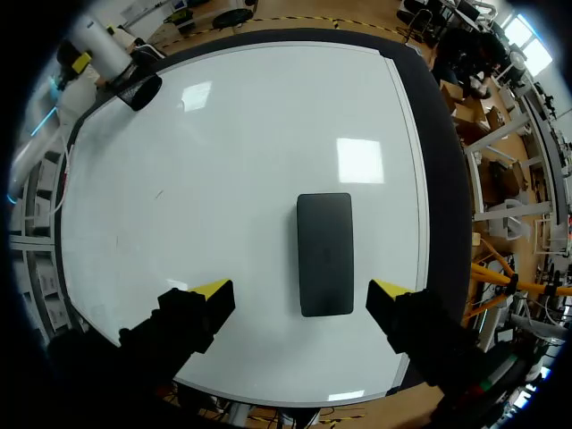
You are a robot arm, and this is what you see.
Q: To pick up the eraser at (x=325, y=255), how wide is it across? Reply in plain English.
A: Looks like 4.7 cm.
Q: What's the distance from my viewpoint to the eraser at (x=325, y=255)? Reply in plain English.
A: The camera is 15.3 cm from the eraser at (x=325, y=255).
